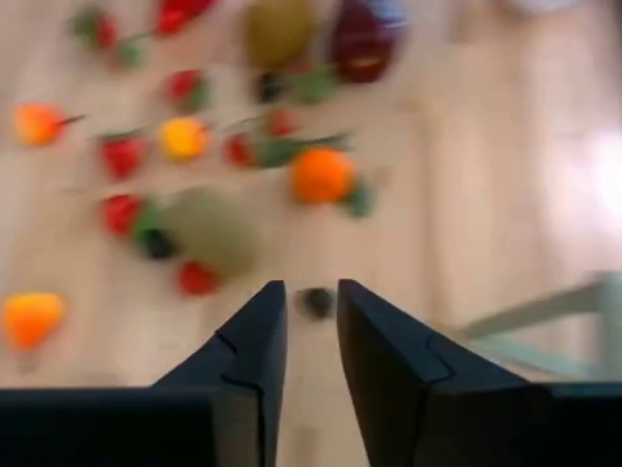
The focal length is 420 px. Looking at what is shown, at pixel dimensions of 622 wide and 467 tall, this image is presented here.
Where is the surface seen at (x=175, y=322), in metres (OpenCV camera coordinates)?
(-0.094, 0.061, 0.286)

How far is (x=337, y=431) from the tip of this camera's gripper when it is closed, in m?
0.21

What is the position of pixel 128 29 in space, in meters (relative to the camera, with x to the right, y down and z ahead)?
(-0.162, -0.182, 0.361)

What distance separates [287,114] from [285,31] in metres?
0.07

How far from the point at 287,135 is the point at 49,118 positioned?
18.2 cm

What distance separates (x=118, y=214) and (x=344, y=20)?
235mm

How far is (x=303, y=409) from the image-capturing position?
28.4cm

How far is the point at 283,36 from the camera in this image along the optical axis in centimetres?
33.7

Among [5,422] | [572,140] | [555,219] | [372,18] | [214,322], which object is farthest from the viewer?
[572,140]

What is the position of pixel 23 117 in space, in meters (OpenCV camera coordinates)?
(-0.209, -0.085, 0.289)

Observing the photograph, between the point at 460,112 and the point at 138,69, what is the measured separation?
291 millimetres

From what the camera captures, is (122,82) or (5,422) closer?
(5,422)

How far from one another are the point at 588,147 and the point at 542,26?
0.15m

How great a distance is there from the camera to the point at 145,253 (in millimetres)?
296

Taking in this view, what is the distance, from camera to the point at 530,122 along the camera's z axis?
1.352 ft

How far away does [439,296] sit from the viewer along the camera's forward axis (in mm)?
333

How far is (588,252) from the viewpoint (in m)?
0.37

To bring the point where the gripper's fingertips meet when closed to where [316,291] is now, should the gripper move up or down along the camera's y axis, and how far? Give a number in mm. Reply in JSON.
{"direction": "down", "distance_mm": 23}

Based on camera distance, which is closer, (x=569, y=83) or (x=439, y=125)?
(x=439, y=125)

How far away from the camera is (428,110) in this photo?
0.39 meters

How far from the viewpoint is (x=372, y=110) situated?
0.38 metres

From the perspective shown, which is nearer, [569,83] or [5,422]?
[5,422]

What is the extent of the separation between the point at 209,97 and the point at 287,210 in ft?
0.39

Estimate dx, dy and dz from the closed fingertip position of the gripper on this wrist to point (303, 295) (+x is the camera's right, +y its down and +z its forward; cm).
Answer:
(-0.8, 2.6, 19.4)

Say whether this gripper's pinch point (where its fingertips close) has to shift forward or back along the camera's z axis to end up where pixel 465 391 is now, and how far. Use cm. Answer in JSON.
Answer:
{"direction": "back", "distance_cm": 5.8}

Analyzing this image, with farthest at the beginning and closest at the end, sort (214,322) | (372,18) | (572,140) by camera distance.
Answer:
1. (572,140)
2. (372,18)
3. (214,322)

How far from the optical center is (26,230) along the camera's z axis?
286 millimetres
